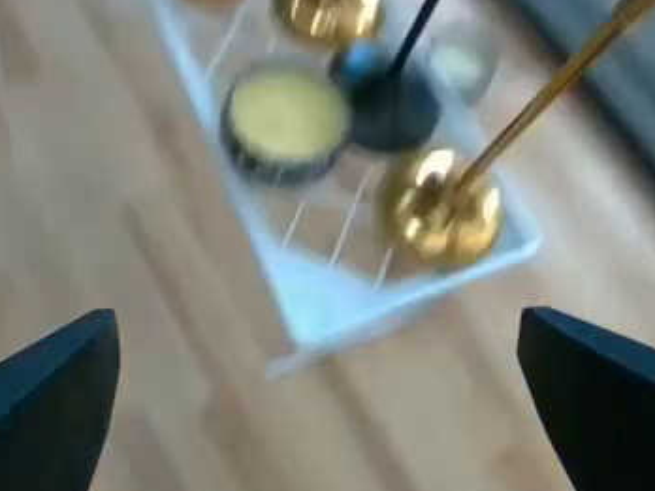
**How far away does the surface at column 622, row 480 sit from the point where this was shot?
[1] 51 cm
[2] 9 cm
[3] 28 cm
[4] 16 cm**
2

**How far away does the surface at column 281, row 300 sit from the point where this was shot?
[1] 119 cm
[2] 28 cm
[3] 58 cm
[4] 14 cm**
2

**How far away does the surface at column 136, row 303 sit from the point where this was shot?
[1] 67 cm
[2] 41 cm**
2

**How far away does the surface at column 413, row 76 sit from the point where this was shot?
[1] 32 cm
[2] 100 cm
[3] 56 cm**
1

**How far away does the surface at column 494, row 307 sit from the point where this was shot?
[1] 47 cm
[2] 27 cm
[3] 82 cm**
1

**How far away does the surface at column 164, row 4 sit from the point where this was shot?
[1] 51 cm
[2] 32 cm**
2

**What's the depth of the surface at column 452, row 132 in this frame?
[1] 69 cm
[2] 33 cm**
2

**Tell me the distance between the surface at column 452, row 132 and the surface at column 413, row 76. Give it in cm. A rough figure will do.**
4 cm.

